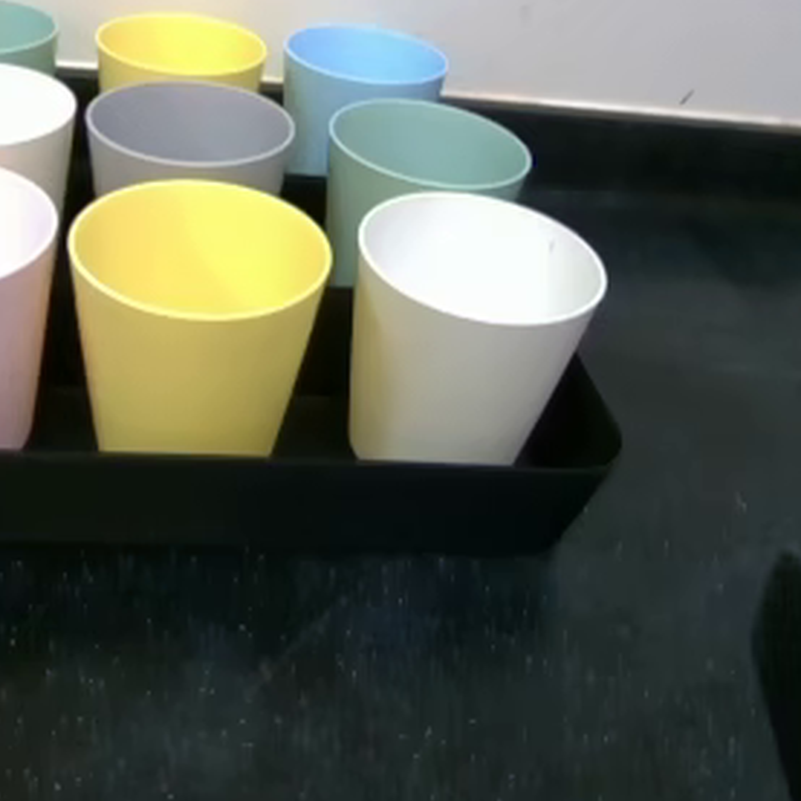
Which way does the black tray at (47, 495) travel if it's shoved inward, toward the photo's middle, left or right? -> right
If you pan a magnifier downward starting at the photo's top edge, which of the white plastic cup at (478, 290) or the pale green cup at (409, 146) does it pass over first? -> the pale green cup
Suppose a camera move to centre the yellow plastic cup at (203, 261) is too large. Which side of centre will the yellow plastic cup at (203, 261) end up on, right or left? -> right
If the yellow plastic cup at (203, 261) were pushed directly away from the pale green cup at (409, 146), would it move to the right or left in the image? -> left
